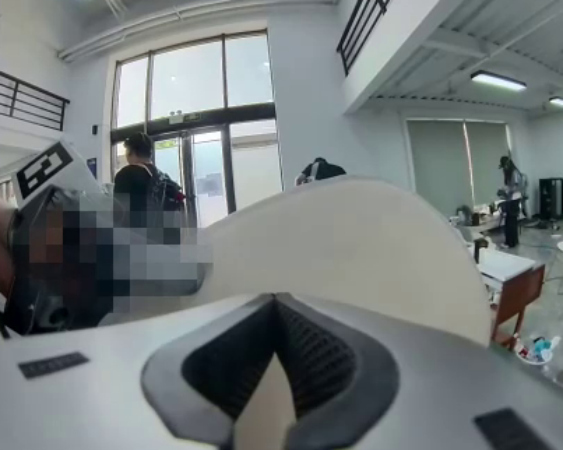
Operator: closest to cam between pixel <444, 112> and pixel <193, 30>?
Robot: pixel <193, 30>
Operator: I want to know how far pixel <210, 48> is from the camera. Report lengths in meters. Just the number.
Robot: 3.21
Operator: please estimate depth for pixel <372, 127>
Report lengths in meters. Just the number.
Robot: 3.35
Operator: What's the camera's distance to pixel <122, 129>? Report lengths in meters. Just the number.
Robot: 3.36
